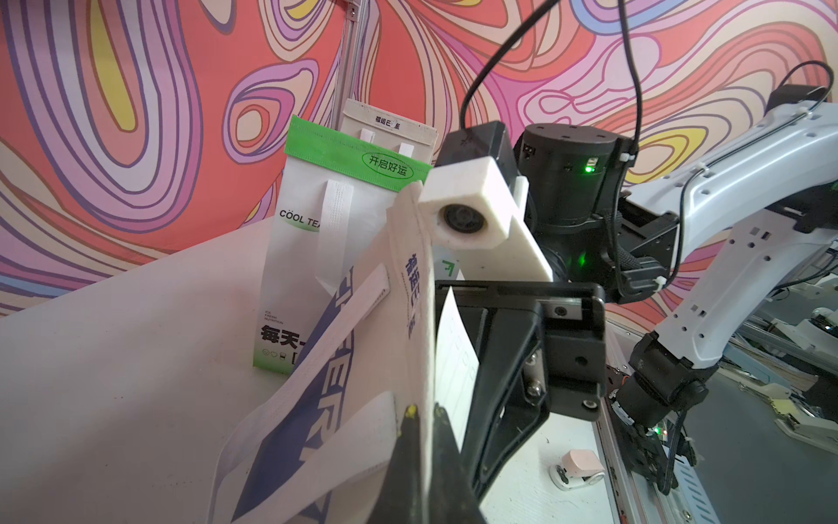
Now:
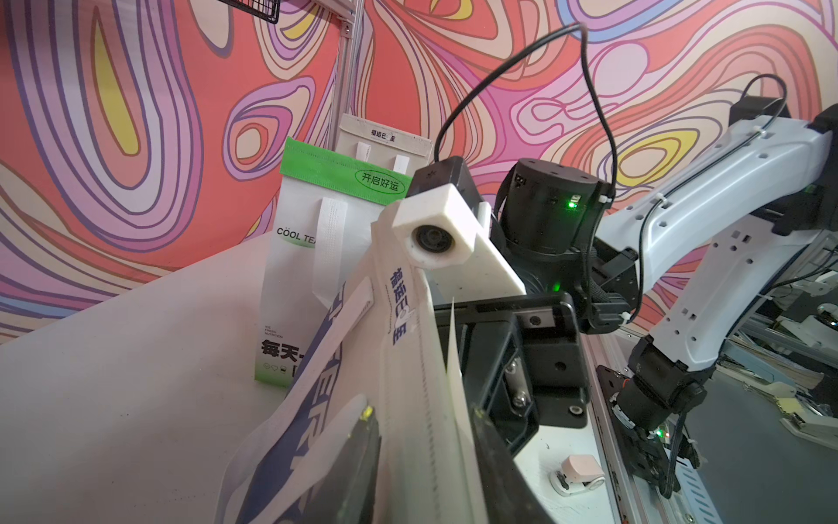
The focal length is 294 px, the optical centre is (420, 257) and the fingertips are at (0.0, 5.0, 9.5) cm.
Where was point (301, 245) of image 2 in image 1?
[304, 228]
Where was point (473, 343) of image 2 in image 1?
[493, 330]
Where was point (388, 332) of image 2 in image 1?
[406, 323]
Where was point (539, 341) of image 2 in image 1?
[562, 333]
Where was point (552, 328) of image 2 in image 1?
[578, 320]
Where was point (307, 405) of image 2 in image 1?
[313, 393]
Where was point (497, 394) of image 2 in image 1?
[515, 386]
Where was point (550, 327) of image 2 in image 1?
[576, 319]
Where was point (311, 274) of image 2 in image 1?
[314, 259]
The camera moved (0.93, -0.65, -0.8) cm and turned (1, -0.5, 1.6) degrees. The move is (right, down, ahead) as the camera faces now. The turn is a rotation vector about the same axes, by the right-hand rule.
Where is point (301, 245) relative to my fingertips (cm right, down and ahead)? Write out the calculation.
Match in image 1: (304, 228)
Lens distortion: small
Corrected for the turn = (304, 228) rotated by (-1, 0.5, -1.6) degrees = (306, 236)
Disparity in y = 236 - 245 = -9 px, too small to triangulate
Depth ≈ 30.4 cm
Right of the camera = (x - centre x) × depth / focal length = (301 - 420) × 30.4 / 294 = -12.3 cm
Down from the camera = (y - centre y) × depth / focal length = (245 - 257) × 30.4 / 294 = -1.2 cm
Offset = (right, down, depth) - fingertips = (-12.3, -1.2, 30.4) - (0.0, 5.0, 9.5) = (-12.3, -6.2, 20.9) cm
Is that point where the fingertips would close? no
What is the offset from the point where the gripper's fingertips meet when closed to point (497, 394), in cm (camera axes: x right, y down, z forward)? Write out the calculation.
Match in image 1: (515, 386)
Lens distortion: small
Corrected for the turn = (515, 386) rotated by (-1, 0.5, -1.6) degrees = (522, 390)
Disparity in x = 522 - 497 = 25 px
Pixels from centre = 522 - 420 = 102 px
Depth = (focal length × move right - pixels from centre × move ahead) / disparity = (294 × 0.93 - 102 × (-0.8)) / 25 = (273.42 - (-81.6)) / 25 = 355.02 / 25 = 14.2 cm
Right of the camera ≈ 3.7 cm
Down from the camera ≈ 6.2 cm
Offset = (right, down, depth) - fingertips = (3.7, 6.2, 14.2) - (0.0, 5.0, 9.5) = (3.7, 1.2, 4.7) cm
Is that point where the fingertips would close? no
